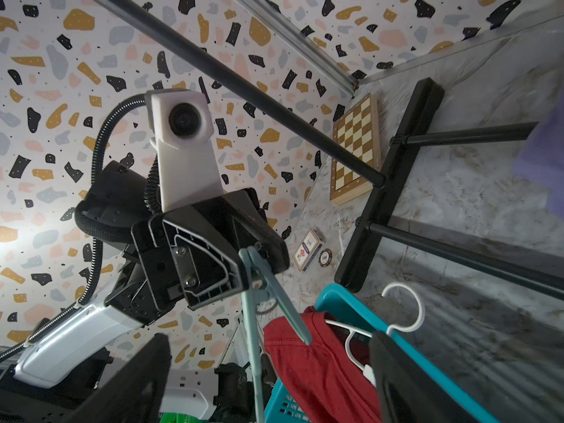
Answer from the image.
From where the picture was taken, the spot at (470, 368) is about 28 cm away.
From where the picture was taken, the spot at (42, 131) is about 52 cm away.
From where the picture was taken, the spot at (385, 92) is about 59 cm away.
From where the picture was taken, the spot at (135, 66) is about 56 cm away.
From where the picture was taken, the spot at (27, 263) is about 56 cm away.
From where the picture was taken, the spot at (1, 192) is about 52 cm away.
